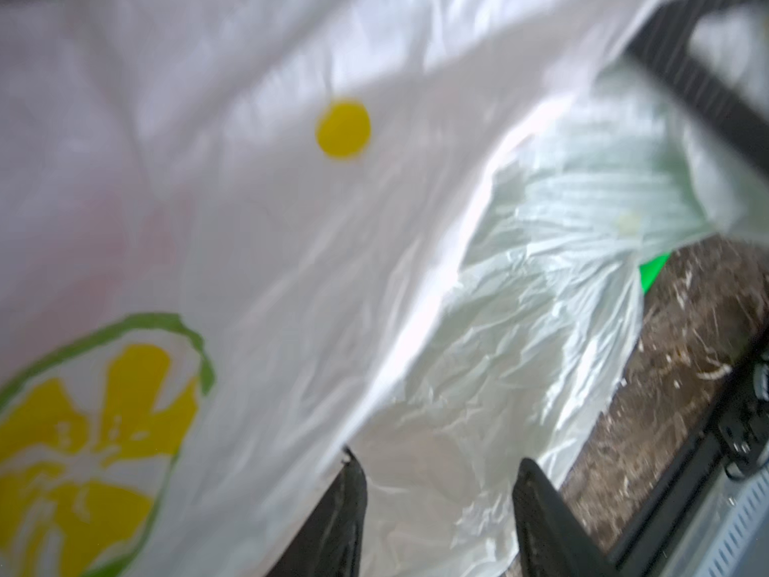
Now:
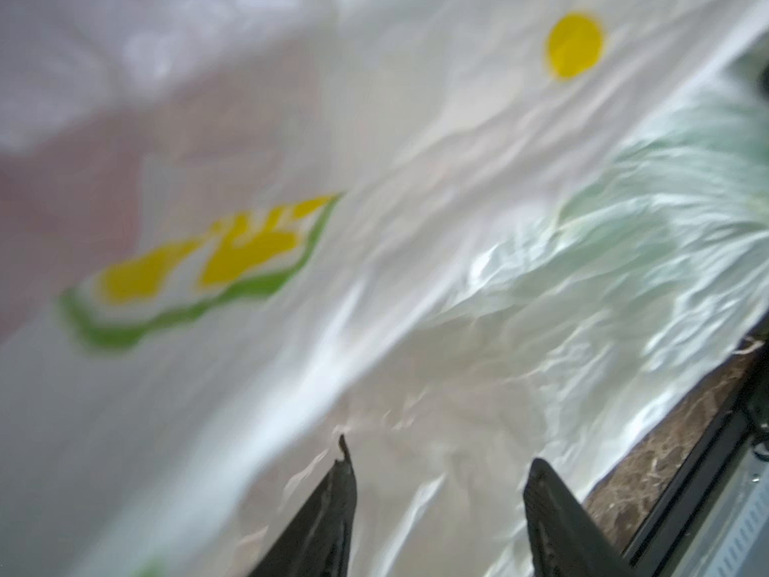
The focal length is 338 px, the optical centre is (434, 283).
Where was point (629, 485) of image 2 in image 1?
[600, 503]
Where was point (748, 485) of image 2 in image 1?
[724, 507]
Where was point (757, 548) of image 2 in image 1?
[739, 571]
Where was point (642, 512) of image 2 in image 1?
[615, 530]
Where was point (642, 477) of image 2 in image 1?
[614, 495]
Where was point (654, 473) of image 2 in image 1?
[626, 492]
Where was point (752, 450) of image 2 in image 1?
[725, 471]
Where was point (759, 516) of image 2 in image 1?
[738, 538]
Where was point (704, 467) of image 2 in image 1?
[677, 488]
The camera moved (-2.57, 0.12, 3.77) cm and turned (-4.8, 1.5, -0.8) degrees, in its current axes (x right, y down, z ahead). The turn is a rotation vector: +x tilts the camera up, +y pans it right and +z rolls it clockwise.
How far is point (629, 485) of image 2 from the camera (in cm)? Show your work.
Match in image 1: (600, 503)
Lens distortion: small, but non-square pixels can throw off triangulation
Depth by eye ~ 29.2 cm
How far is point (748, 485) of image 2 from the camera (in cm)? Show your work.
Match in image 1: (724, 507)
Lens distortion: small, but non-square pixels can throw off triangulation
Depth by eye ~ 34.5 cm
